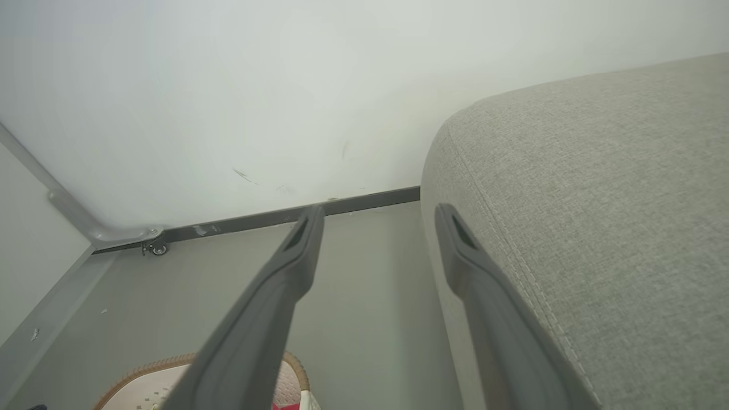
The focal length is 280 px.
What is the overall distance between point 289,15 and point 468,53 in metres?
0.34

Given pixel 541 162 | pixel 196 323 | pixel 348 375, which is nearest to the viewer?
pixel 541 162

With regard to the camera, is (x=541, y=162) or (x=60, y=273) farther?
(x=60, y=273)

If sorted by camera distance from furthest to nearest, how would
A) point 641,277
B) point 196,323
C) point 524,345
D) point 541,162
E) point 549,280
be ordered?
point 196,323
point 541,162
point 549,280
point 641,277
point 524,345

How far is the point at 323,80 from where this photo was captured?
56.9 cm

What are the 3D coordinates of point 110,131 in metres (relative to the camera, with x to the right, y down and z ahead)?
(-0.597, -0.221, 0.632)

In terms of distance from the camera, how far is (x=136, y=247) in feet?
2.81

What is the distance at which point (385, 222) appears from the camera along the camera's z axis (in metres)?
0.75

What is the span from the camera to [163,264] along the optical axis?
79.0cm

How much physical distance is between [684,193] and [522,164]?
99 mm

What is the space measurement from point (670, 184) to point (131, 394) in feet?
2.06

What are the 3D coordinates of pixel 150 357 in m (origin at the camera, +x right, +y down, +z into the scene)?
(-0.463, 0.280, 0.584)

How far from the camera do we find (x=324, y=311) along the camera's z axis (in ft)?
1.95

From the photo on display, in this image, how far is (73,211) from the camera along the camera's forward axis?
0.73m

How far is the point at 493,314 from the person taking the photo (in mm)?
70

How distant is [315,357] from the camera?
1.739ft

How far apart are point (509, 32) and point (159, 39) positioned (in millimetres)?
655

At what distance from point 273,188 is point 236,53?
0.32 meters

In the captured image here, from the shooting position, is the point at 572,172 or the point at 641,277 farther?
the point at 572,172

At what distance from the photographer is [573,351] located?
5.74 inches

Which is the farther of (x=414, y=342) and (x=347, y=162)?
(x=347, y=162)

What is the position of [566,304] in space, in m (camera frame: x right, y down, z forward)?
(0.113, 0.045, 0.158)

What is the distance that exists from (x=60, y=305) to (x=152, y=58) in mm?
657
